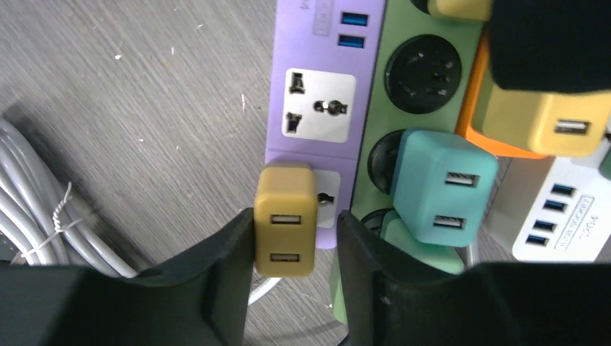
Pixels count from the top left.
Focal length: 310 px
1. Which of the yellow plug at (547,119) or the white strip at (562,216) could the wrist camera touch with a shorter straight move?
the yellow plug
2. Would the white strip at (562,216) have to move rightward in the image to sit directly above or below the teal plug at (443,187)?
no
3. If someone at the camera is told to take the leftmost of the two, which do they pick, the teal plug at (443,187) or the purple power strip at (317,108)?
the purple power strip
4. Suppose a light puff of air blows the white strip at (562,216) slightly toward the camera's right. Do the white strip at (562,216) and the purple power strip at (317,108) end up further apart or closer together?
further apart
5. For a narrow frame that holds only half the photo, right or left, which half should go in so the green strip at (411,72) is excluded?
left
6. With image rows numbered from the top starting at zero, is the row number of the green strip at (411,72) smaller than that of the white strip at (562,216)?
yes
